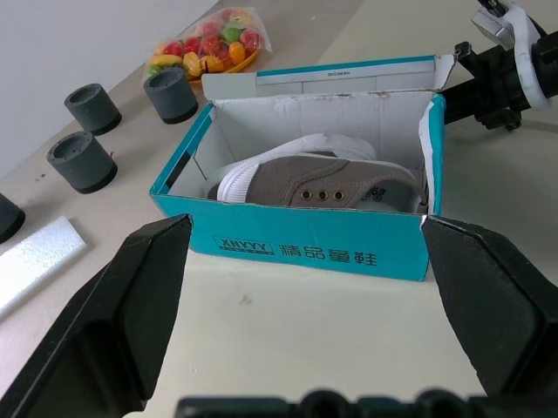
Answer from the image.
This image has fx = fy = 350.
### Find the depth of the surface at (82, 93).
22.0 inches

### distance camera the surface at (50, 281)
15.0 inches

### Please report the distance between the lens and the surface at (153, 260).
2.9 inches

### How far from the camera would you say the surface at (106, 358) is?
2.4 inches

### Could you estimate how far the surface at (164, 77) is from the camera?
20.4 inches

